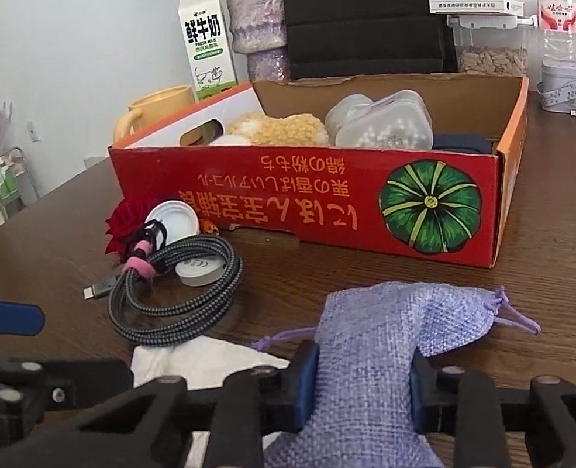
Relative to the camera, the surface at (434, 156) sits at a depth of 210 mm.
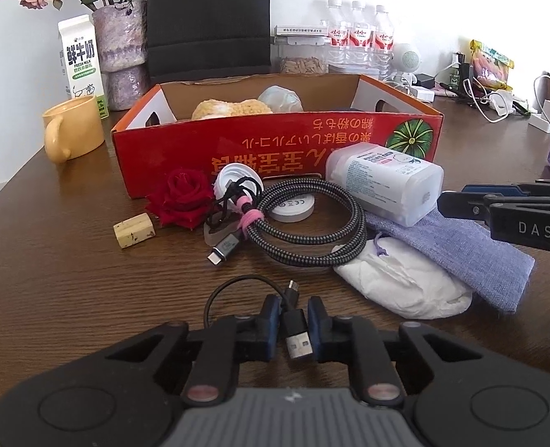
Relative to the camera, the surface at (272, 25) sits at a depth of 622 mm.
